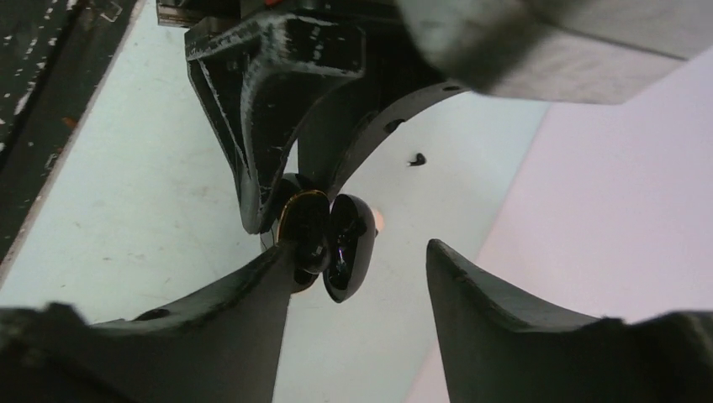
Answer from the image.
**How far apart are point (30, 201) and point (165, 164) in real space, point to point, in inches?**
~3.8 in

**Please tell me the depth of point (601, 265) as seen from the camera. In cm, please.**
~62.9 cm

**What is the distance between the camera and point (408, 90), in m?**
~0.104 m

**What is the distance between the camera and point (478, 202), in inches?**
~27.8 in

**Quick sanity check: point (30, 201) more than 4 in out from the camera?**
yes

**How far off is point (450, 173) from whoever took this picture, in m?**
~0.611 m

